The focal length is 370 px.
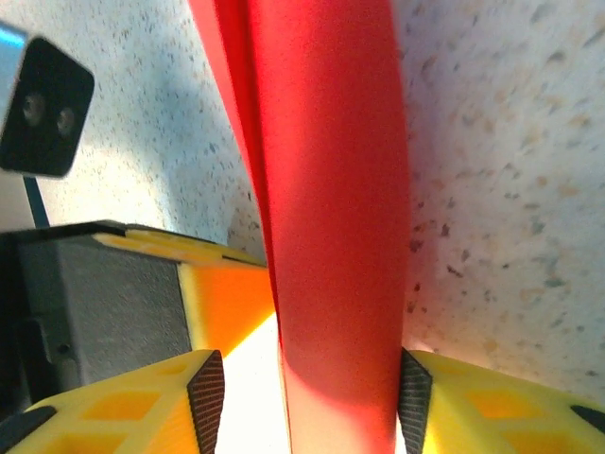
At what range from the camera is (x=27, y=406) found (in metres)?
0.11

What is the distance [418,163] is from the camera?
8.9 cm

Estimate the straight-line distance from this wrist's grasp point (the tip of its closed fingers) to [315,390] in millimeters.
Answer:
6

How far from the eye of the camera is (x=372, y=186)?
77 mm

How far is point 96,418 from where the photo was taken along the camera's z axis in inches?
2.46

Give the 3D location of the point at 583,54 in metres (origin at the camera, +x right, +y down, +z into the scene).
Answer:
(0.047, -0.030, 0.062)

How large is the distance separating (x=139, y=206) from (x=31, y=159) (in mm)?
121

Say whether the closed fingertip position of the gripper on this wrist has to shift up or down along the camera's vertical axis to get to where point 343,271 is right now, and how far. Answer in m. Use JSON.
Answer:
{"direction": "up", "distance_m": 0.026}

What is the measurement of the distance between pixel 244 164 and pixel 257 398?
0.12 meters

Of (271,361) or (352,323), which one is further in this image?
(271,361)

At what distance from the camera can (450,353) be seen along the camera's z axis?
9.7 centimetres

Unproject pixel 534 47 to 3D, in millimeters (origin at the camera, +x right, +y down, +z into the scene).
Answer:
(42, -33, 66)

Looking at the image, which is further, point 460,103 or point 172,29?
point 172,29

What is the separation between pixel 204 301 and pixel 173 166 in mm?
104

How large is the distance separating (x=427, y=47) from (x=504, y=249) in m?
0.05

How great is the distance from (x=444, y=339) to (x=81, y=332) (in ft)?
0.34

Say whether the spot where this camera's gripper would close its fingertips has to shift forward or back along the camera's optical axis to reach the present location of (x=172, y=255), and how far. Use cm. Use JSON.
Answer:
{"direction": "forward", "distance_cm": 2.0}

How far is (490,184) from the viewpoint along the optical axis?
78 millimetres

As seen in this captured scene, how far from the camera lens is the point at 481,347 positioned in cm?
9.0

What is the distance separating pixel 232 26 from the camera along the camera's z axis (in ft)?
0.27

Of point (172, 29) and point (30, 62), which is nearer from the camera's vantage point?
point (30, 62)

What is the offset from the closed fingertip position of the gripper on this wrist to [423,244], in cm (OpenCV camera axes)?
(2.9, -3.1, 0.1)

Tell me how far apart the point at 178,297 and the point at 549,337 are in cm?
9.3

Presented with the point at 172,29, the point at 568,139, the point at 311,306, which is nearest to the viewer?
the point at 568,139

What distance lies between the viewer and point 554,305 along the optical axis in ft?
0.25

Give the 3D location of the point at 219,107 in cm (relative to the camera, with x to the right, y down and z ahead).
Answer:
(-3.3, -4.8, 14.4)

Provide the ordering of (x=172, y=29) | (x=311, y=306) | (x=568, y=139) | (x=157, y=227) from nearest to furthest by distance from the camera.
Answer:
(x=568, y=139) < (x=311, y=306) < (x=172, y=29) < (x=157, y=227)
